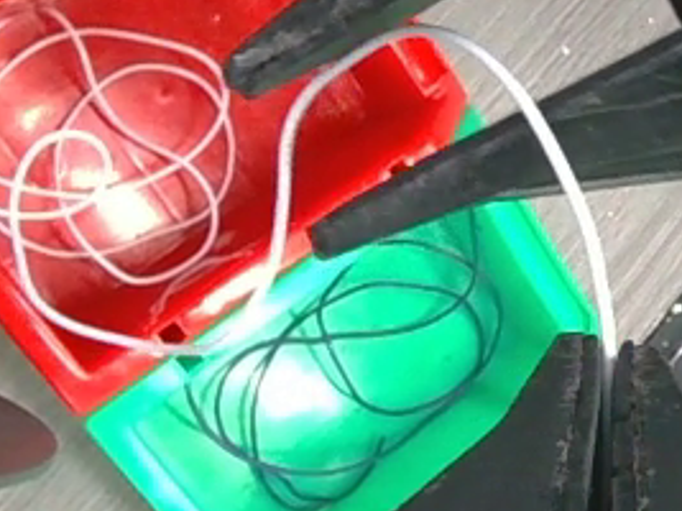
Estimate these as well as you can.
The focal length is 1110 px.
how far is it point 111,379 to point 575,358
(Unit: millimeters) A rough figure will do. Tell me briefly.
About 252 mm, straight-line.

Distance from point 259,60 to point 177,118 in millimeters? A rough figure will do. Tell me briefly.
Straight line: 268 mm.

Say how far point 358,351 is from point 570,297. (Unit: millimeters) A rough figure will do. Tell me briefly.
Looks like 90 mm.

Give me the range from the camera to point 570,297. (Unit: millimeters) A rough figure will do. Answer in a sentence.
It's about 457 mm away.

